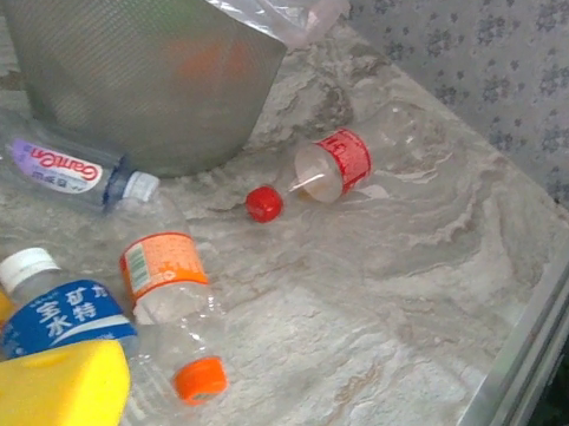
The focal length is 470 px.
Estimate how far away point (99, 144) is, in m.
0.365
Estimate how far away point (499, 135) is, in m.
0.727
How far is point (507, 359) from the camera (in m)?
0.444
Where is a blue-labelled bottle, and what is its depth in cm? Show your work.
Location: (36, 156)
Endpoints: (45, 190), (66, 130)
Apparent span = sqrt((66 - 45)**2 + (190 - 130)**2) = 64 px
Real span ~ 4.9 cm
Depth = focal length * real span / apparent span = 470 * 4.9 / 64 = 36.0 cm
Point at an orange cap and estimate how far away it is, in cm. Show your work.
Location: (201, 380)
Endpoints: (192, 362), (210, 398)
Apparent span = sqrt((210 - 192)**2 + (398 - 362)**2) = 40 px
Real span ~ 2.6 cm
Depth = focal length * real span / apparent span = 470 * 2.6 / 40 = 30.6 cm
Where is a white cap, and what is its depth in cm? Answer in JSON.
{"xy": [26, 263], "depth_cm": 28.8}
